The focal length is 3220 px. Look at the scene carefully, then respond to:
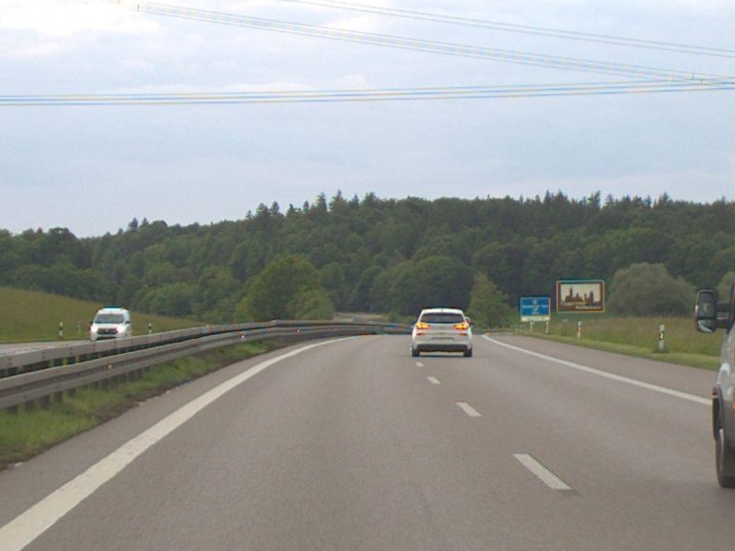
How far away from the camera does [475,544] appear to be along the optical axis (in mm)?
19928

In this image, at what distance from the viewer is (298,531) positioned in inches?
824

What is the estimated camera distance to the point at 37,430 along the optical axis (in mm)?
33503

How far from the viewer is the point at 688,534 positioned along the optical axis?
20.6m

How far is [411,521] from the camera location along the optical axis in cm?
2195

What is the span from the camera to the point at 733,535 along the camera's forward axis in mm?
20617

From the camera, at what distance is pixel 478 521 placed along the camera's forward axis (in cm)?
2199
